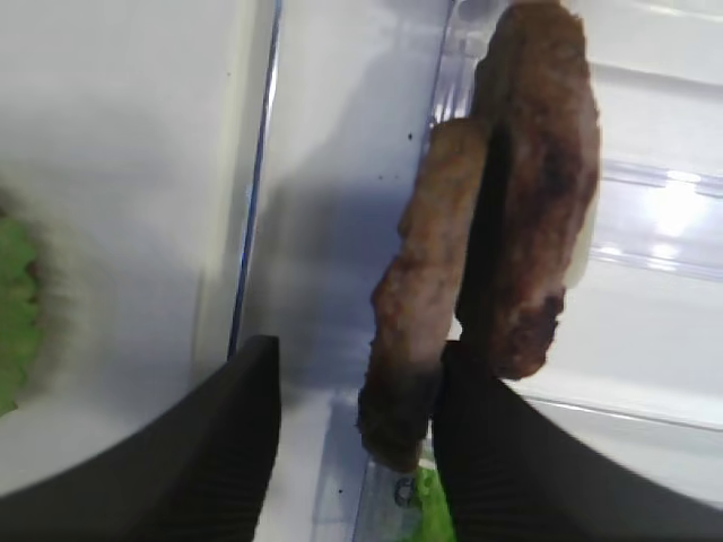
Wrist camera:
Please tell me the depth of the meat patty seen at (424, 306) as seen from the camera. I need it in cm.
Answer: About 10.7 centimetres from the camera.
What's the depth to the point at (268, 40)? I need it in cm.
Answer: 19.1 centimetres or so.
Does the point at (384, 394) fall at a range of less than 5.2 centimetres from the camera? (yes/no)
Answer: no
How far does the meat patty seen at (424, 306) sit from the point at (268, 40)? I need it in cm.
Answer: Approximately 12.7 centimetres.
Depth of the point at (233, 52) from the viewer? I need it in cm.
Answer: Close to 19.2 centimetres.
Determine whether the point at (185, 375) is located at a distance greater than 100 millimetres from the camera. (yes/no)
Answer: yes
